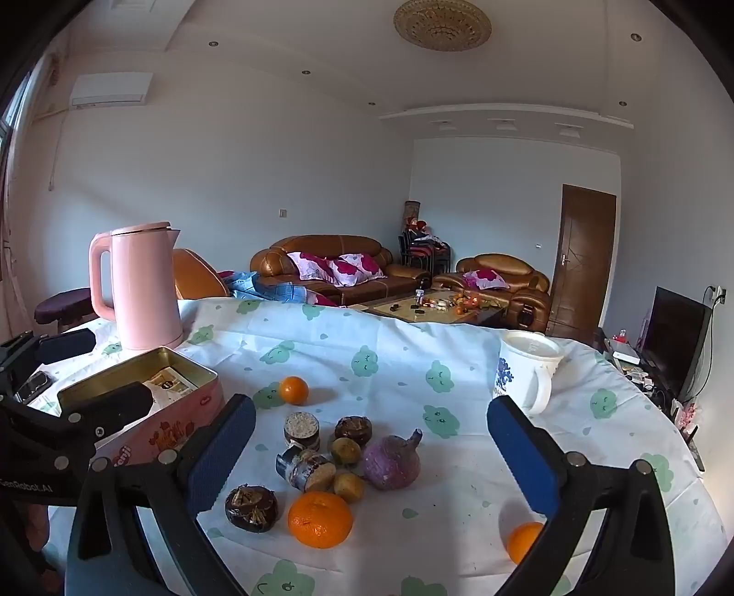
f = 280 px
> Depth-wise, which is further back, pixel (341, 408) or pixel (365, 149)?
pixel (365, 149)
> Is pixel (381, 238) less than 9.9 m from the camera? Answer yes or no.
yes
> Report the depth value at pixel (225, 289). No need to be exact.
1.3 m
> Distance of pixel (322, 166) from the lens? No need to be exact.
3.1 m
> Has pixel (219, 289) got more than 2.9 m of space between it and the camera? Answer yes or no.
no
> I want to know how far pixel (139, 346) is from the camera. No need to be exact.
0.4 m
